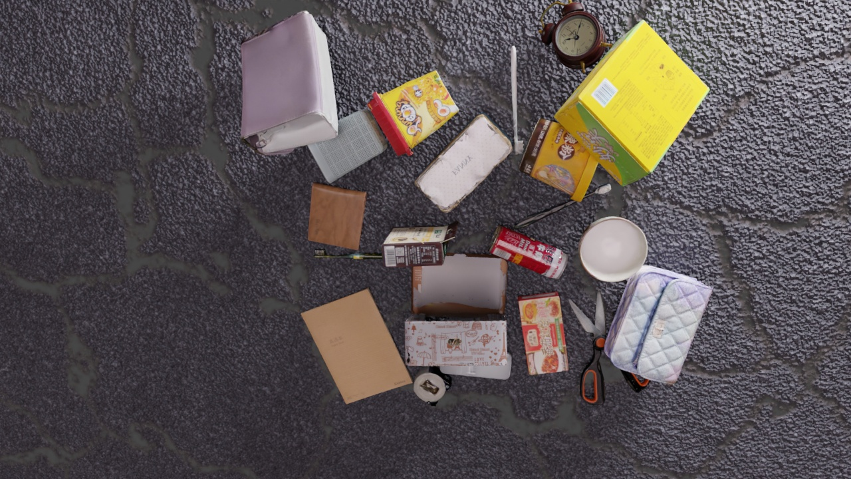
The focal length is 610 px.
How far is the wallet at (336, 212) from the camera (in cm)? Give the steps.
Edge pixels: (339, 188), (331, 245)
True size ≈ 10.7 cm
Size in the image = √((339 − 331)² + (245 − 188)²) = 58 px
Distance from the camera = focal length × true size / size in the image = 610 × 10.7 / 58 = 112.5 cm
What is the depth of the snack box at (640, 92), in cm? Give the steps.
Edge pixels: (589, 152), (681, 59)
True size ≈ 20.1 cm
Size in the image = √((681 − 589)² + (152 − 59)²) = 131 px
Distance from the camera = focal length × true size / size in the image = 610 × 20.1 / 131 = 93.6 cm
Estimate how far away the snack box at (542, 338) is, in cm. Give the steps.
Edge pixels: (538, 294), (549, 373)
True size ≈ 14.8 cm
Size in the image = √((549 − 538)² + (373 − 294)²) = 80 px
Distance from the camera = focal length × true size / size in the image = 610 × 14.8 / 80 = 112.8 cm
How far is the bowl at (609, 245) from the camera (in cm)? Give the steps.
Edge pixels: (578, 249), (648, 249)
True size ≈ 12.0 cm
Size in the image = 648 − 578 = 70 px
Distance from the camera = focal length × true size / size in the image = 610 × 12.0 / 70 = 104.6 cm
